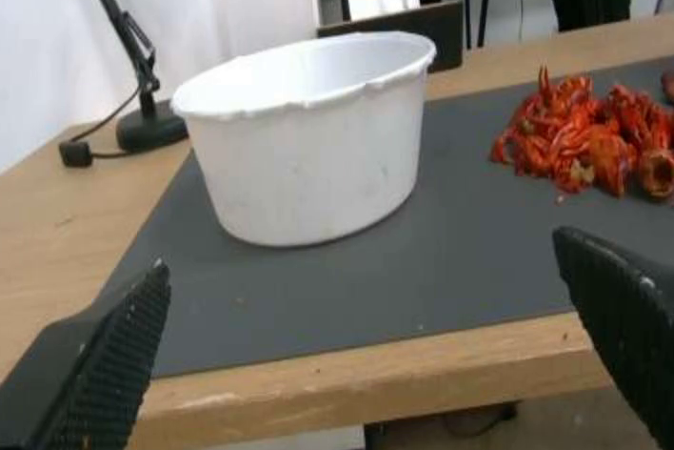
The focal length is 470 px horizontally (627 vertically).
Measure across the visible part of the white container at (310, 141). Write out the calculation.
True size: about 18.1 cm
Opposite edges: (202, 169), (422, 114)
Apparent size = sqrt((422 - 202)^2 + (169 - 114)^2) = 227 px
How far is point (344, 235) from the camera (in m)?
0.362
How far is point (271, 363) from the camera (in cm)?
25.8
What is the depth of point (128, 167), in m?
0.647
